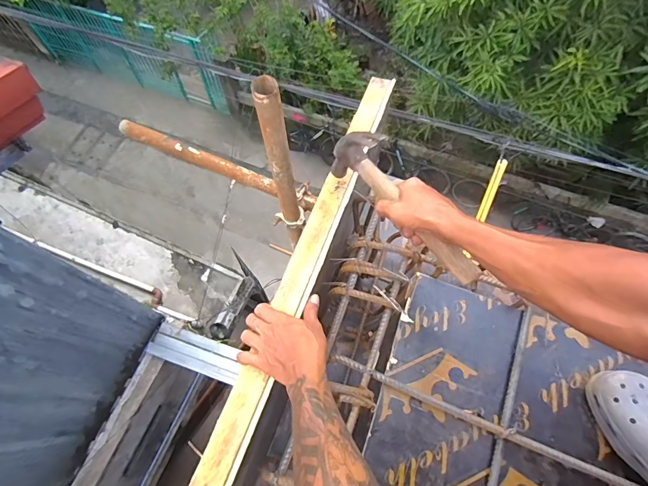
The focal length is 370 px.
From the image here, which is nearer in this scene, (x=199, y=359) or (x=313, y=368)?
(x=313, y=368)

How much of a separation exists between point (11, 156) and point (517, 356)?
1577mm

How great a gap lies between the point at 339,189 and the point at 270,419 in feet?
1.322

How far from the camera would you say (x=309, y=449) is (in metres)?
0.348

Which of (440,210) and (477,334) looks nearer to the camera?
(440,210)

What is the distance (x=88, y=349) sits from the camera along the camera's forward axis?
195.5 cm

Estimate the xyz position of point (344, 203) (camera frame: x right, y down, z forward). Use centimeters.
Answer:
(3.4, -6.7, 62.0)

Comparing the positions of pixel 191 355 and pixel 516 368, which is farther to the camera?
pixel 191 355

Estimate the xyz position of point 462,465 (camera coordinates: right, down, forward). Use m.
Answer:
(0.204, 0.328, 0.555)

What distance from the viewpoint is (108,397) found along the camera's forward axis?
2246mm

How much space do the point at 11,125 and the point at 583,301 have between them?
156.0 centimetres

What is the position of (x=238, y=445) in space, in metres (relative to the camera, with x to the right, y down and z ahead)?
(-0.111, 0.262, 0.478)

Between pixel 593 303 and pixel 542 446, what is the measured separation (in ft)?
1.094

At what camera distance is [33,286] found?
1485mm

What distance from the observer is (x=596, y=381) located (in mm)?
568

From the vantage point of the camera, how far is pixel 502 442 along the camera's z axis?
552mm

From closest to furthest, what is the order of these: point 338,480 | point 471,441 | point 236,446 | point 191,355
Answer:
1. point 338,480
2. point 236,446
3. point 471,441
4. point 191,355

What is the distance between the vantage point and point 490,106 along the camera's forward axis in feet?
8.053

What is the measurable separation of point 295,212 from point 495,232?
2.044 feet

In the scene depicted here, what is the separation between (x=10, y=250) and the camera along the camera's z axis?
132.5 cm

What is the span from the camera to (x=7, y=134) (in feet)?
3.833

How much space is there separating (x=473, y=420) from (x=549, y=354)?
0.173 metres

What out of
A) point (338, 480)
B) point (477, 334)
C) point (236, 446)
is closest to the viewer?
point (338, 480)
